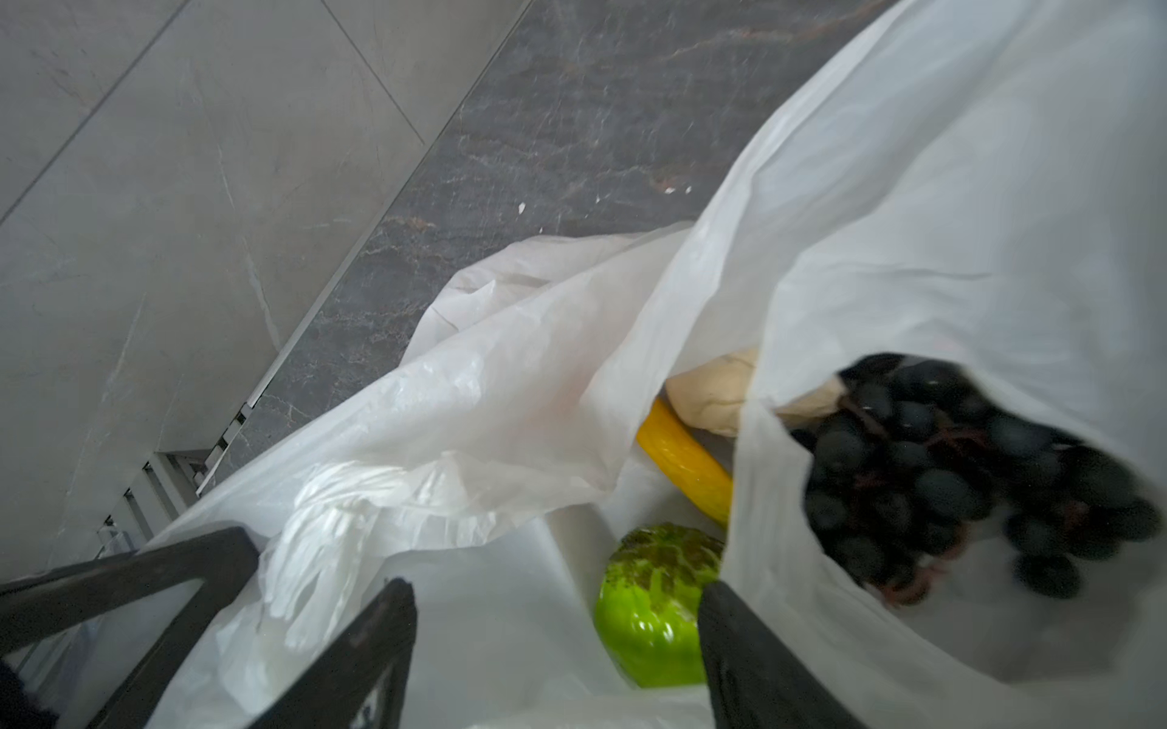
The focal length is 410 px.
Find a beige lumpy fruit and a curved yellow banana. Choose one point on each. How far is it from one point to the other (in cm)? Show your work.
Beige lumpy fruit: pixel (707, 390), depth ≈ 21.2 cm
Curved yellow banana: pixel (695, 472), depth ≈ 21.0 cm
Difference in the image plane ≈ 4.0 cm
Depth difference = 21.2 − 21.0 = 0.2 cm
Distance = √(difference in the image plane² + depth difference²) = √(4.0² + 0.2²) = 4.0 cm
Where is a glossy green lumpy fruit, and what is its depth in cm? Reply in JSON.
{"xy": [666, 560], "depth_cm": 19.1}
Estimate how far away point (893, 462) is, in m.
0.179
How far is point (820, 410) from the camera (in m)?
0.195
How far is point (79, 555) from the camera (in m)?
0.420
